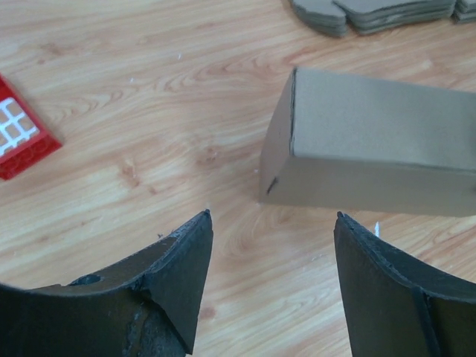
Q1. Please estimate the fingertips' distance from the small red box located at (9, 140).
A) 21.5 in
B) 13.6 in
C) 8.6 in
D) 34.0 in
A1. B

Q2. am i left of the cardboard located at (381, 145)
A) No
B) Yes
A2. B

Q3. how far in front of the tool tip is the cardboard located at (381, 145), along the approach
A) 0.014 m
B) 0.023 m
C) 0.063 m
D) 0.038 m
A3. C

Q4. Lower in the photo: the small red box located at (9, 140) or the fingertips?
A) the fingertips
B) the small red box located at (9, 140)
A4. A

